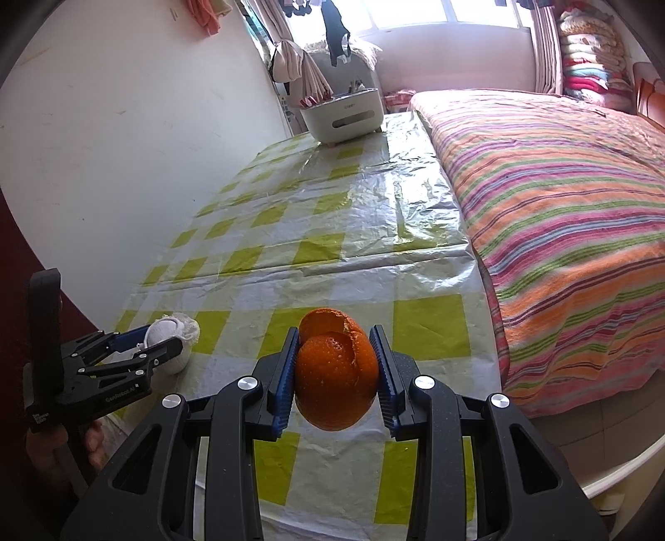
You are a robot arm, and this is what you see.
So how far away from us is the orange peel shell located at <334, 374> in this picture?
about 87 mm
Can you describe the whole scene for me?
A black gripper holds an orange peel above a long surface with a shiny yellow-green and white checked cover, while another gripper at the left holds something white and crumpled. A bed with a colorful striped cover stands on the right, next to a tall stack of folded bedding. At the back, a white bin sits on the covered surface and clothes hang near a bright window.
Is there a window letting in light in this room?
Yes, at the back.
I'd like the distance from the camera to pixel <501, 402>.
about 61 mm
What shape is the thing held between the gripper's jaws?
It is roundish, like a slightly elongated ball with a torn opening near the top.
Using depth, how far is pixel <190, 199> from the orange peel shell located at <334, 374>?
about 877 mm
